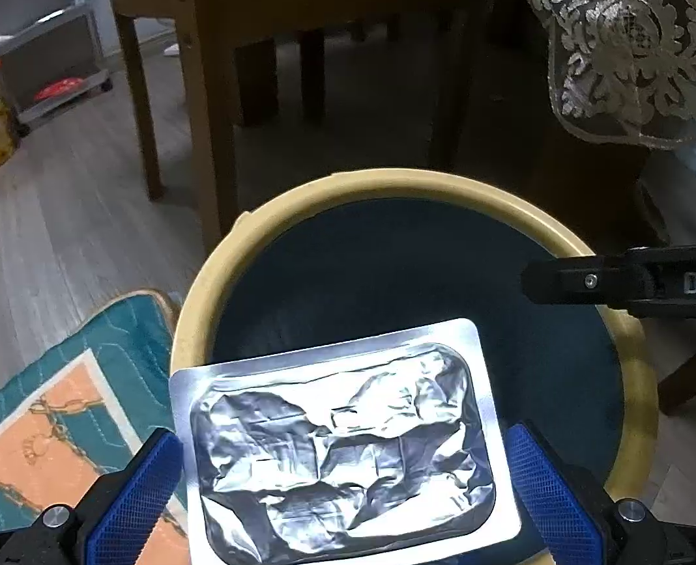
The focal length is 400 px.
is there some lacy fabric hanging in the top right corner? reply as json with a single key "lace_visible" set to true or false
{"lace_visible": true}
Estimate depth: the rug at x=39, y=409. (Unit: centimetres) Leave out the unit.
17.4
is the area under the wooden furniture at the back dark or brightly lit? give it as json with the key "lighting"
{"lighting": "dark"}
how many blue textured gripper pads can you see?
there are two blue gripper pads.
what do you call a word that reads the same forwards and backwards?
it's called a palindrome.
